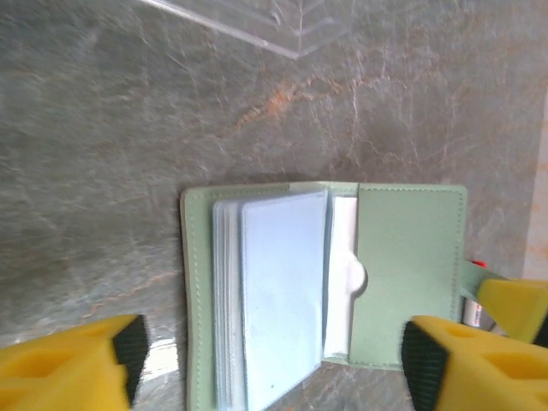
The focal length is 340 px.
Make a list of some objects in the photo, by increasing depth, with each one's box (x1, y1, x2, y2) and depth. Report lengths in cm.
clear plastic container: [141, 0, 354, 59], 16.0 cm
green card holder wallet: [181, 182, 494, 410], 17.7 cm

